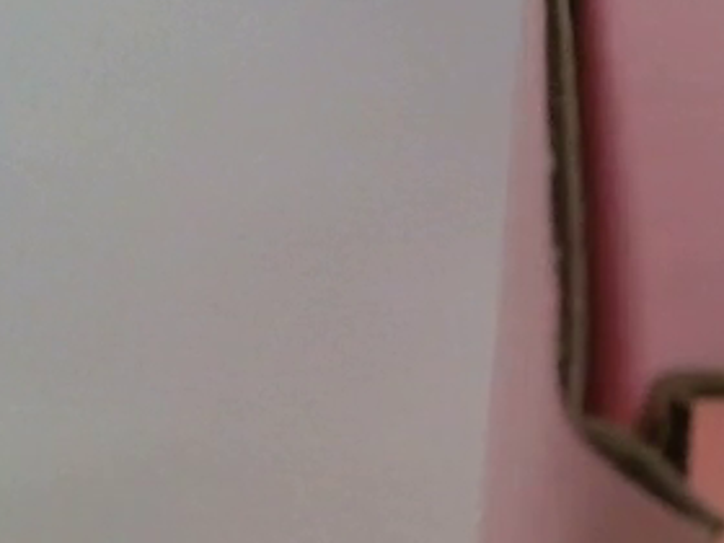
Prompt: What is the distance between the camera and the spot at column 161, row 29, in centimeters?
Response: Approx. 27.4 centimeters.

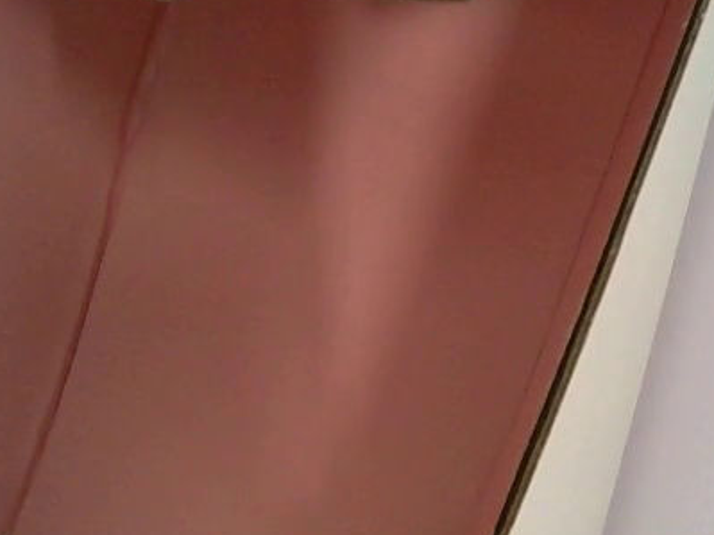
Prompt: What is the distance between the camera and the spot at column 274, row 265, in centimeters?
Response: Approx. 13.1 centimeters.

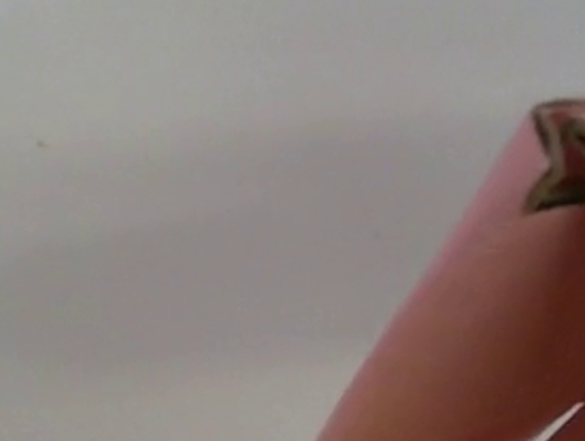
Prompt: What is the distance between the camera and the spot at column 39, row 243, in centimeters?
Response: Approx. 35.1 centimeters.

